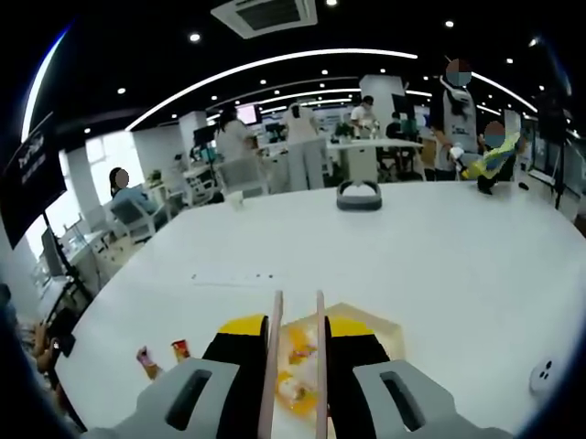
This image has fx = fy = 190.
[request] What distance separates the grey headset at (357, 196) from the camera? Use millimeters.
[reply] 681mm
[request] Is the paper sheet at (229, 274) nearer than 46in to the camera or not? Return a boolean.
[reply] true
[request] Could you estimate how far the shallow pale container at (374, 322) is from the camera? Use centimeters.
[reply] 27.2cm
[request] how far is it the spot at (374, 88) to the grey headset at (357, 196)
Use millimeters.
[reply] 5118mm
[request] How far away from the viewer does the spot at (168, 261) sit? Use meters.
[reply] 0.584m
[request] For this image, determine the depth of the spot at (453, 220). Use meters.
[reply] 0.502m
